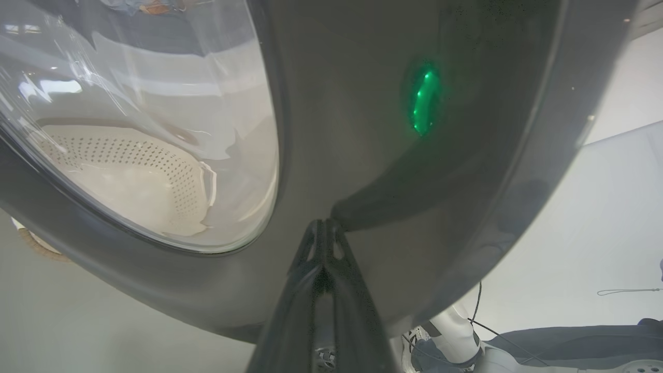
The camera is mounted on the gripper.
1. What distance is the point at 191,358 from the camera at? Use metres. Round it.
0.49 m
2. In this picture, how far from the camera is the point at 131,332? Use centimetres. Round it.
44 cm
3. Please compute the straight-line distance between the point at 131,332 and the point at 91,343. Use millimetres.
58 mm
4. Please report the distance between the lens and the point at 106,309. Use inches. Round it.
17 in
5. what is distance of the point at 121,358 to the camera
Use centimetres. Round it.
42 cm
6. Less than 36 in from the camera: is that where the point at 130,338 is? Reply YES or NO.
YES
